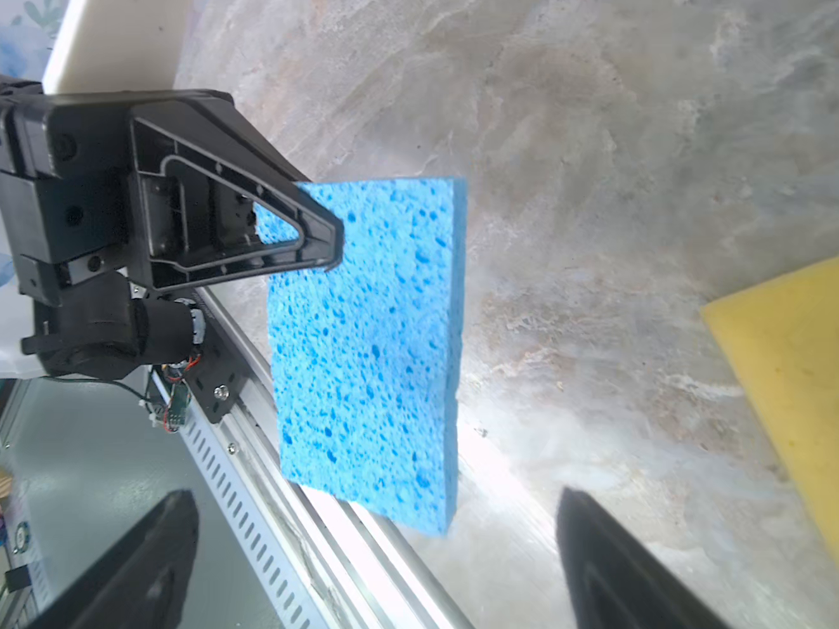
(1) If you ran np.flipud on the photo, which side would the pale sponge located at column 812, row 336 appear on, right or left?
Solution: right
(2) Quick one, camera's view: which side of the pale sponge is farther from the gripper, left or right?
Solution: right
